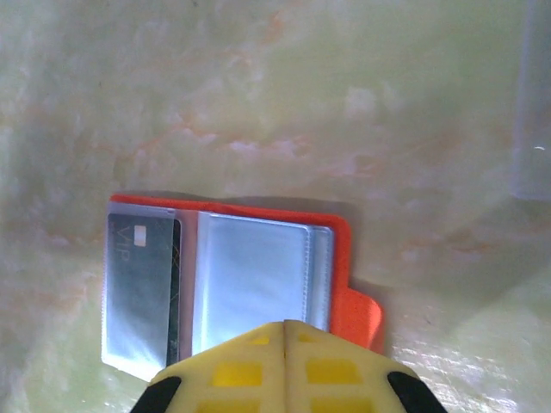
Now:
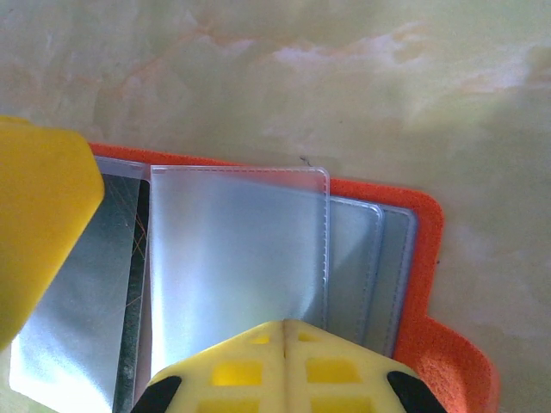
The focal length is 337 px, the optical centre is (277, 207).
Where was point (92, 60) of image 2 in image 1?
[111, 136]
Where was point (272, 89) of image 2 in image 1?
[229, 165]
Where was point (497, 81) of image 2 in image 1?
[342, 170]
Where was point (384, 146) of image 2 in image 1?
[290, 202]
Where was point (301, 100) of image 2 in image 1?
[246, 173]
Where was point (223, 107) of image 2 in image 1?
[200, 174]
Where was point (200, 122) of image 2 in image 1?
[186, 183]
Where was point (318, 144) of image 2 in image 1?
[255, 199]
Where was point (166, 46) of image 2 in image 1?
[163, 133]
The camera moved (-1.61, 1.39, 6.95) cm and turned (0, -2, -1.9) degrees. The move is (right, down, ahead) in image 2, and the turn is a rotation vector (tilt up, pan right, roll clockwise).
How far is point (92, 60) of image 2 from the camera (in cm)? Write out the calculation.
In image 1: (111, 136)
Lens distortion: small
Corrected for the turn = (111, 136) rotated by (0, 2, 1.9) degrees = (128, 132)
Disparity in y = 132 - 60 = 72 px
Pixels from centre = 132 - 207 = -75 px
Depth = (focal length × move down - pixels from centre × move ahead) / disparity = (337 × 1.39 - (-75) × 6.95) / 72 = (468.43 - (-521.25)) / 72 = 989.68 / 72 = 13.7 cm
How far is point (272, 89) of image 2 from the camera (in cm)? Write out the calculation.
In image 1: (229, 165)
Lens distortion: small
Corrected for the turn = (229, 165) rotated by (0, 2, 1.9) degrees = (242, 164)
Disparity in y = 164 - 89 = 75 px
Pixels from centre = 164 - 207 = -43 px
Depth = (focal length × move down - pixels from centre × move ahead) / disparity = (337 × 1.39 - (-43) × 6.95) / 75 = (468.43 - (-298.85)) / 75 = 767.28 / 75 = 10.2 cm
